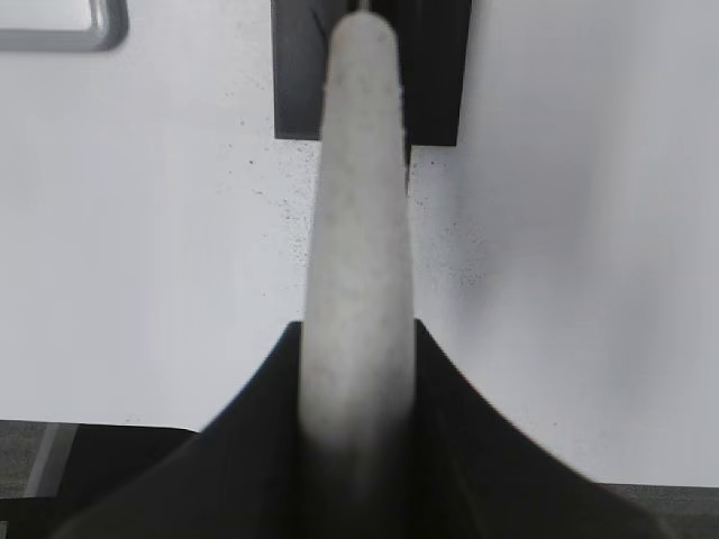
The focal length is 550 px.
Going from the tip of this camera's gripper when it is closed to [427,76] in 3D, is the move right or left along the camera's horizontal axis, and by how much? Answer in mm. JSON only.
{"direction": "right", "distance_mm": 27}

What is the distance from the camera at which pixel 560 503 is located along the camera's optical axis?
6.0 cm

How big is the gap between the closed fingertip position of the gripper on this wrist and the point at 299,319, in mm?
153

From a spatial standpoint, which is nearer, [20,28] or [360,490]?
[360,490]

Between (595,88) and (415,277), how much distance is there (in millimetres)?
112

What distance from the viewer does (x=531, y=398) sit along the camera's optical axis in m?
0.287

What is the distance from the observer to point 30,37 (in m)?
0.221

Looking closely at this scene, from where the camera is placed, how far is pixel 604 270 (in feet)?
0.849

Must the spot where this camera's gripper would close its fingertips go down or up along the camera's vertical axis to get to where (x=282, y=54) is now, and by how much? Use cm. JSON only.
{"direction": "up", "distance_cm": 10.2}

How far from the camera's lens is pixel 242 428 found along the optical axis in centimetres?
7.8

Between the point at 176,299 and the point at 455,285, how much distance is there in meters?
0.134

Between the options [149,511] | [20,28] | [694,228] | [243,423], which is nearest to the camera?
[149,511]

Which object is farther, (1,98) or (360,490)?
(1,98)

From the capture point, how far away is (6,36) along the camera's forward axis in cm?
22.0

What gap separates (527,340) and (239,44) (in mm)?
190

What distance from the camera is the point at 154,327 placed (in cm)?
27.3

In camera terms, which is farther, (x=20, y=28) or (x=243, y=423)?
(x=20, y=28)

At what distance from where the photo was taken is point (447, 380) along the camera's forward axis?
0.299ft

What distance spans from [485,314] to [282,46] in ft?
0.503

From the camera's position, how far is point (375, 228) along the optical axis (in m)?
0.093

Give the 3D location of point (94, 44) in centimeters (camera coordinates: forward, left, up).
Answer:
(22.2, 10.7, 8.2)

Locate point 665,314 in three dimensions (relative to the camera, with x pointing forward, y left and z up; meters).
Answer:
(0.268, -0.146, -0.032)

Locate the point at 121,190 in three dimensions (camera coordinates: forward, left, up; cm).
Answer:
(24.6, 10.7, 2.6)

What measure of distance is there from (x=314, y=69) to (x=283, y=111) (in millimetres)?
21

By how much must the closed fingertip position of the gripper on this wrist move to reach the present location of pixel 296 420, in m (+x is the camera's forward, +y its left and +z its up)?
(-0.036, 0.009, -0.001)

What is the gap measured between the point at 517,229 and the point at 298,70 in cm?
11.9

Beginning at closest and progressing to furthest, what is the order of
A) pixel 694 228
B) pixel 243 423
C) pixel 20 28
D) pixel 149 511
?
1. pixel 149 511
2. pixel 243 423
3. pixel 20 28
4. pixel 694 228
